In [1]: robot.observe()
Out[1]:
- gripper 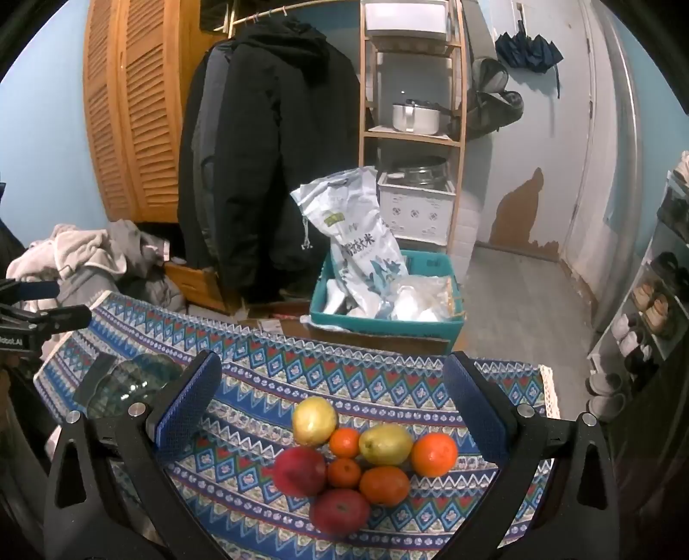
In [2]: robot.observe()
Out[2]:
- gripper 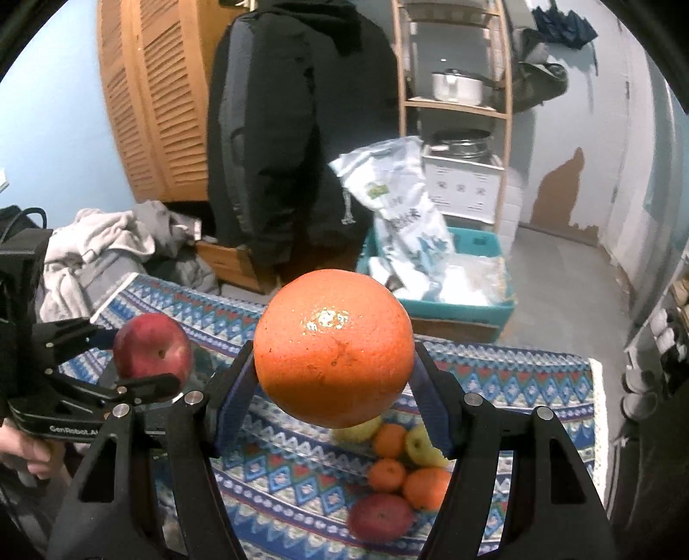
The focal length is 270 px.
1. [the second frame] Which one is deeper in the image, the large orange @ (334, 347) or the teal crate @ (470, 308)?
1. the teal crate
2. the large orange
1
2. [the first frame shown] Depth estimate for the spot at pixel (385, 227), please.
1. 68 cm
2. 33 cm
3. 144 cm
1
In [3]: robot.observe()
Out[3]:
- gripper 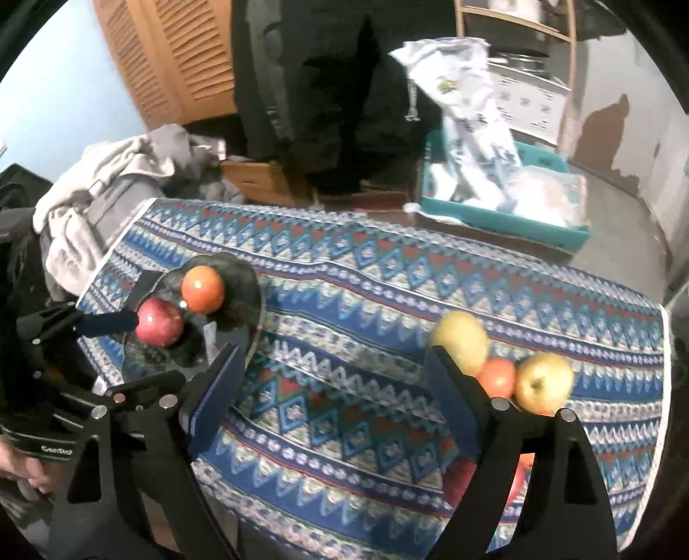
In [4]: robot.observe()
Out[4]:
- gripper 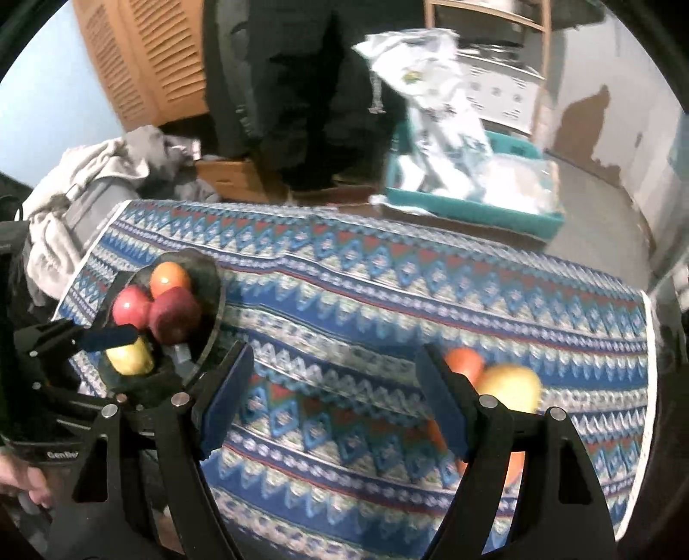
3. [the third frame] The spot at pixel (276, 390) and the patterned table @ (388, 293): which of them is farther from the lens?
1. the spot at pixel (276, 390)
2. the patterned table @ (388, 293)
2
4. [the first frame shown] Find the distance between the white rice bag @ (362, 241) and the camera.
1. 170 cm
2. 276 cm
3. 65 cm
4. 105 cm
3
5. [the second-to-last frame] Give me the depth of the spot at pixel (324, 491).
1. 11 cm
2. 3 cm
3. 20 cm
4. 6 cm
3
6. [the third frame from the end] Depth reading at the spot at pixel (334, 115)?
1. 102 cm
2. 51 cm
2
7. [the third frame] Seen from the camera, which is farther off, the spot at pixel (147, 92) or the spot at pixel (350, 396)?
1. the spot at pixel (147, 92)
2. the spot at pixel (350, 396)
1
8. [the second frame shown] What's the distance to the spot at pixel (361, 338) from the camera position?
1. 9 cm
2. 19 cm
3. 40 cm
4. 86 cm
1
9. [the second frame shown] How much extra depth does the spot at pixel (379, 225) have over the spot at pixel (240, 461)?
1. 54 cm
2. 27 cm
2
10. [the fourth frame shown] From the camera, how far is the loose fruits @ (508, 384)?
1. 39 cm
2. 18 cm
2
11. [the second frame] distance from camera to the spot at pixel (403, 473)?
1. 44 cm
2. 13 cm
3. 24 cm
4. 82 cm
3
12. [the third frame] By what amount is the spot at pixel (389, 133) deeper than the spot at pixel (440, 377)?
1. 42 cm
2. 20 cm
1
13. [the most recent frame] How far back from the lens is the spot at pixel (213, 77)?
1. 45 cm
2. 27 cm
1
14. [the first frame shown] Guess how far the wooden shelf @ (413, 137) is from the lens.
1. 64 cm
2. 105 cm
1
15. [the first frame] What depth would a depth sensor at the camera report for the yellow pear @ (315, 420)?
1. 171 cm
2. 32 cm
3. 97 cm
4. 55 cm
2
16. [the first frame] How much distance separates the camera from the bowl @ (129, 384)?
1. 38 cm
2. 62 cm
1
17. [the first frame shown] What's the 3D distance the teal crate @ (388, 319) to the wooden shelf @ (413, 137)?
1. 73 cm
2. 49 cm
2
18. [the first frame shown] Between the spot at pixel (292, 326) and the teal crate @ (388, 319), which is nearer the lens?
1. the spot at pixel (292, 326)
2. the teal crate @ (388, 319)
2
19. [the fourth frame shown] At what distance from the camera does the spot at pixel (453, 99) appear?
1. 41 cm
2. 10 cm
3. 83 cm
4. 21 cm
1
